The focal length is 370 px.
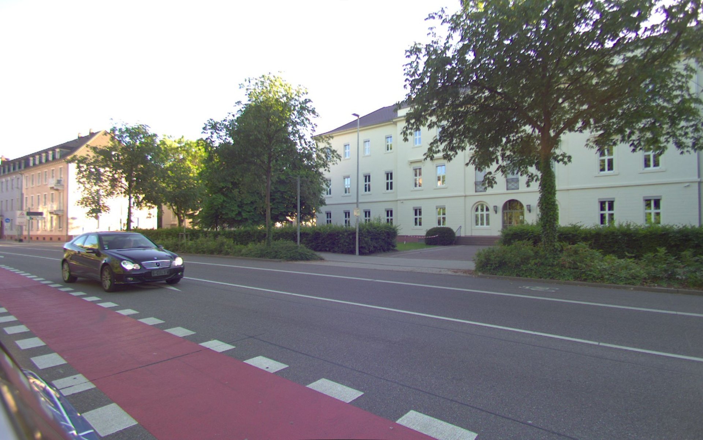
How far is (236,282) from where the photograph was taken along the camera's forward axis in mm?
10341

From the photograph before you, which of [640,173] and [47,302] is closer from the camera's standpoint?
[47,302]

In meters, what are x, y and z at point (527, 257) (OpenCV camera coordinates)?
(5.86, 1.21, 11.83)

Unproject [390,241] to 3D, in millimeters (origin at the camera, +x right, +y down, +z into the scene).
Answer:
(2980, 1488, 24689)

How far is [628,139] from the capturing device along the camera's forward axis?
11.8 m

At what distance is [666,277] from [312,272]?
1048 cm

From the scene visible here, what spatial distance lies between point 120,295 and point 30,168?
7178cm

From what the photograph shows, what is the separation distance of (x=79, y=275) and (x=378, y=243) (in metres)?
16.4

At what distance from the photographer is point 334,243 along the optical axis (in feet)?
78.7

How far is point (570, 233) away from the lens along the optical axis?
15747 millimetres

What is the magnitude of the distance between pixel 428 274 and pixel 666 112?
323 inches

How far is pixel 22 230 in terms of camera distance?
6080 cm

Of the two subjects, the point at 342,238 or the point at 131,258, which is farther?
the point at 342,238

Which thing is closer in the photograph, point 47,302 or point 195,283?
point 47,302

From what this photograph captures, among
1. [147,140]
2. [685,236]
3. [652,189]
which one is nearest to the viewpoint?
[685,236]

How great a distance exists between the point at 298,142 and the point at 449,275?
32.1 feet

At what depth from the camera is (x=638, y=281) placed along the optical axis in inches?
385

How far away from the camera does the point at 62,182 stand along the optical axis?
51.7m

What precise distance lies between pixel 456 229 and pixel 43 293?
1238 inches

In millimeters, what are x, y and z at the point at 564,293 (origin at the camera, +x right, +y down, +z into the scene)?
(5272, 1742, 8827)

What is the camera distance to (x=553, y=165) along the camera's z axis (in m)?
11.6

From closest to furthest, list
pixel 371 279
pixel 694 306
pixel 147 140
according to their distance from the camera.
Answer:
pixel 694 306 < pixel 371 279 < pixel 147 140

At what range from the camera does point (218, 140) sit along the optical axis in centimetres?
2150
